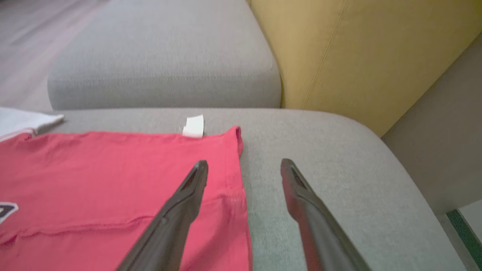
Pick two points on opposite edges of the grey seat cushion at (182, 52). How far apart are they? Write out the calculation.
True size: about 49.8 cm
Edge pixels: (60, 54), (271, 52)
Size in pixels = sqrt((271 - 60)^2 + (54 - 52)^2) = 211 px
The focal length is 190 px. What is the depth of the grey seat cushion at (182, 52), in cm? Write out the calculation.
Depth = focal length * true size / size in pixels = 190 * 49.8 / 211 = 44.8 cm
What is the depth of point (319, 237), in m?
0.065
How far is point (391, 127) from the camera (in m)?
0.499
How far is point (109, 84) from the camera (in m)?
0.383
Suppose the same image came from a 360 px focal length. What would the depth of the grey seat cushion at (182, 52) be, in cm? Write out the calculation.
Depth = focal length * true size / size in pixels = 360 * 49.8 / 211 = 85.0 cm
